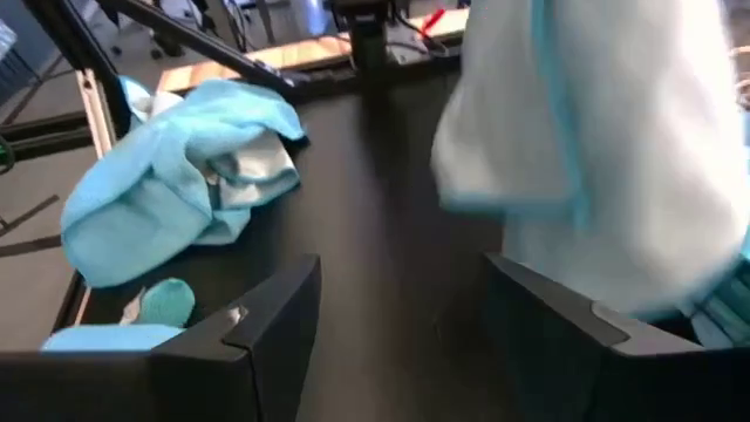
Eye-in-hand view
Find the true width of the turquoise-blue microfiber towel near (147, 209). 14.3 centimetres
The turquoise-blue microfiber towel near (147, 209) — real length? 29.4 centimetres
